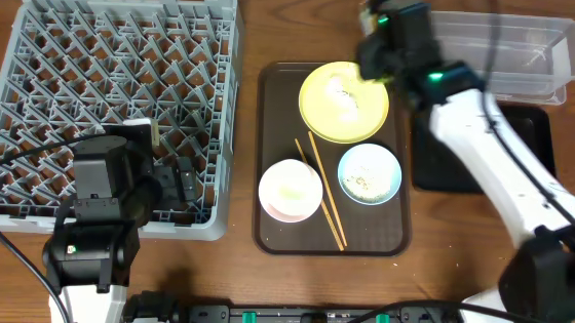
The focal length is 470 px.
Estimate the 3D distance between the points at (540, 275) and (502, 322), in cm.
18.6
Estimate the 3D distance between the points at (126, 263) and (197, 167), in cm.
24.2
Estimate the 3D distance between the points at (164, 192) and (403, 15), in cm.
38.9
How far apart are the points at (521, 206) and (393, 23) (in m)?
0.27
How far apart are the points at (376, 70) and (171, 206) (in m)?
0.37
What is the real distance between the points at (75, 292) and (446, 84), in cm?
45.6
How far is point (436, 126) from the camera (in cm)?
56.2
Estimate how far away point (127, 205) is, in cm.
56.2
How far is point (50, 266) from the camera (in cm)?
47.1
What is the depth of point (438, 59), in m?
0.60
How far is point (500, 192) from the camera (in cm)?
47.8
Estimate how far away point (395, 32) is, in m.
0.60
